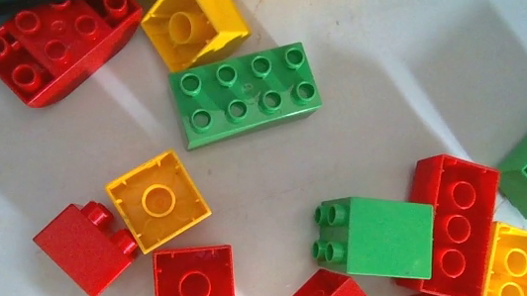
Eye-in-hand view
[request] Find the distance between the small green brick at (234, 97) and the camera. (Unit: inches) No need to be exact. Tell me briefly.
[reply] In this image, the depth of the small green brick at (234, 97) is roughly 7 inches.
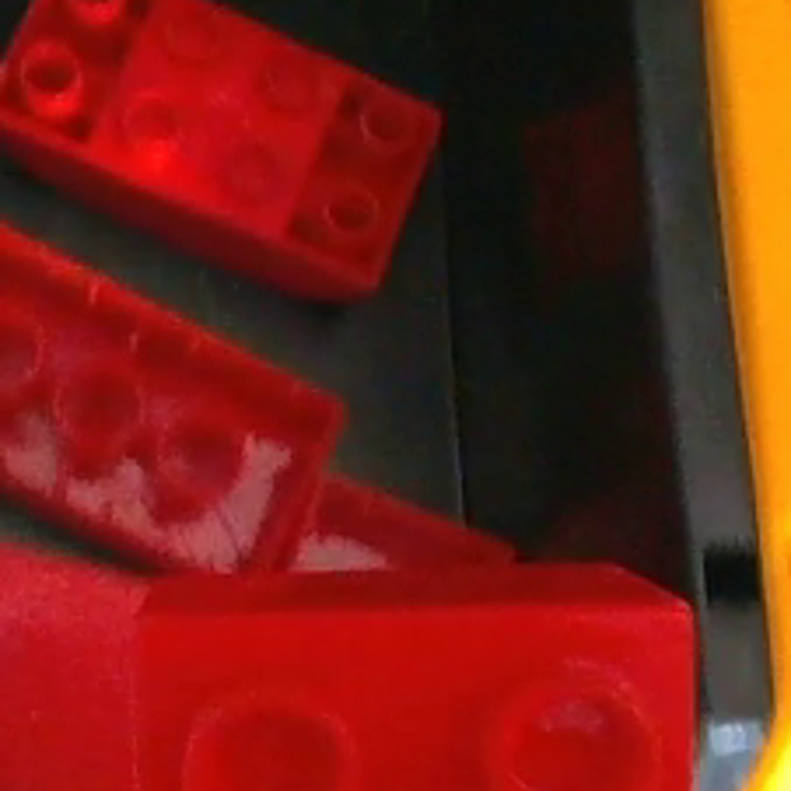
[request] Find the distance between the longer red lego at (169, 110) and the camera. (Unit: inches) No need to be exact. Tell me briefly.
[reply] In this image, the depth of the longer red lego at (169, 110) is roughly 8 inches.
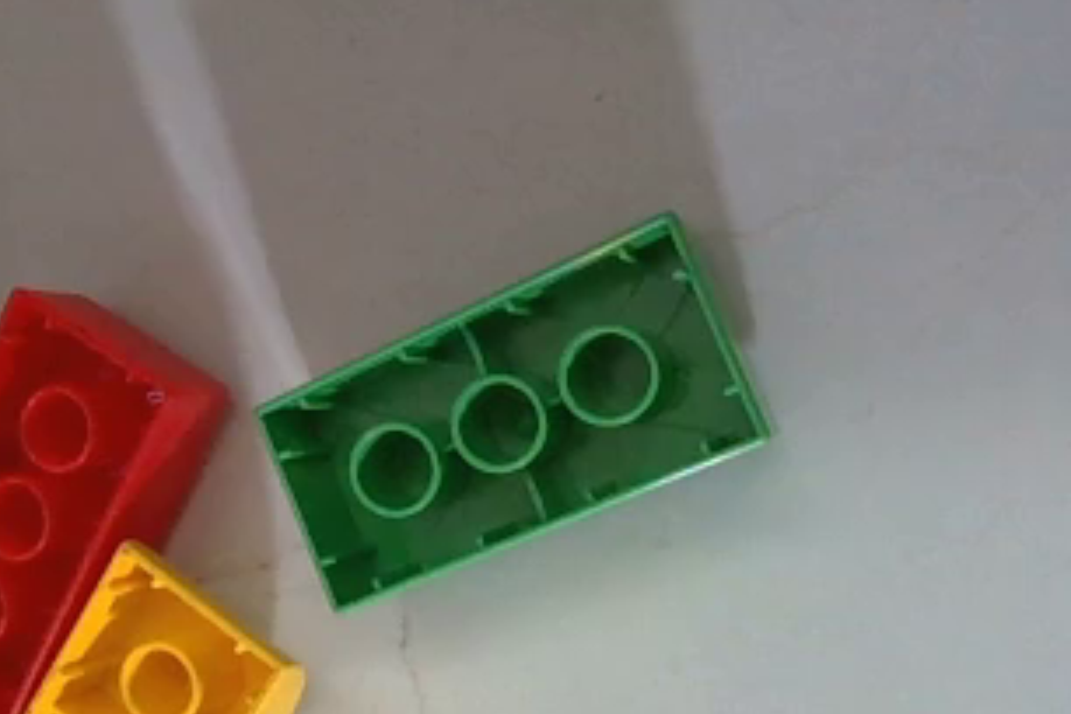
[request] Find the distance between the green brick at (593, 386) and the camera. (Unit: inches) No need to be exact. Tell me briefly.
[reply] In this image, the depth of the green brick at (593, 386) is roughly 7 inches.
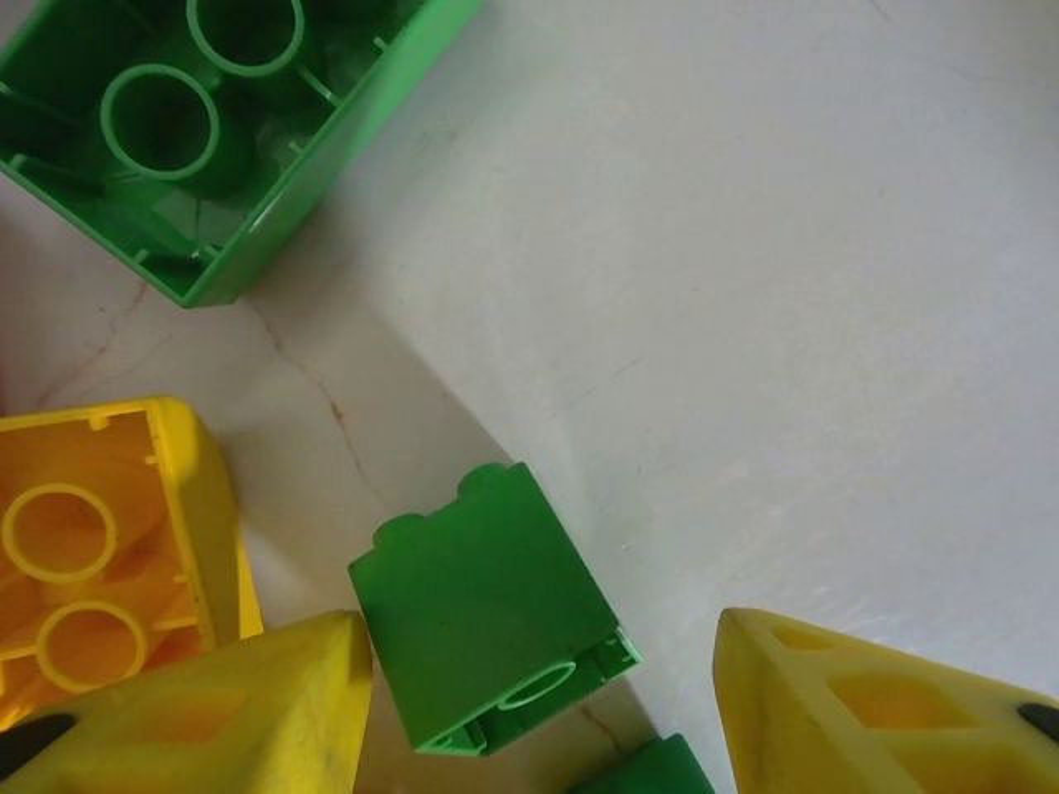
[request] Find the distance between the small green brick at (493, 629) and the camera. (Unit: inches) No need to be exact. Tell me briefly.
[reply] In this image, the depth of the small green brick at (493, 629) is roughly 3 inches.
